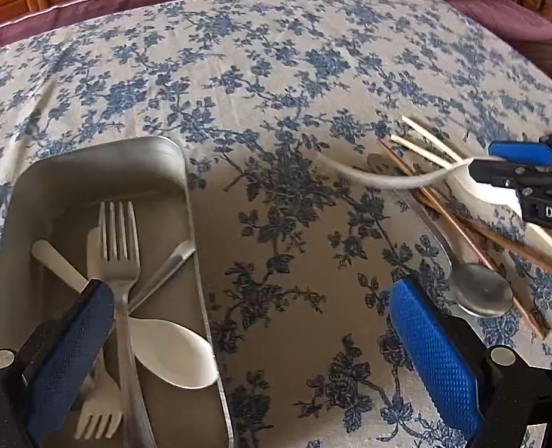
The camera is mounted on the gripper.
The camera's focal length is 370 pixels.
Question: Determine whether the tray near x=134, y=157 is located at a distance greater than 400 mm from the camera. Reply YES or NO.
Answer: NO

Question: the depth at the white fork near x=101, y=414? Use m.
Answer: roughly 0.165 m

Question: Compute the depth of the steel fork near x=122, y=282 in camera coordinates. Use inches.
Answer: roughly 8.5 in

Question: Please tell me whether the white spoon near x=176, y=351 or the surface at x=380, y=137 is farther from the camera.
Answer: the surface at x=380, y=137

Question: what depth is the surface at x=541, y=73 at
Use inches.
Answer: roughly 16.5 in

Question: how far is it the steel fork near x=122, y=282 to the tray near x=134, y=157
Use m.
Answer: roughly 0.085 m

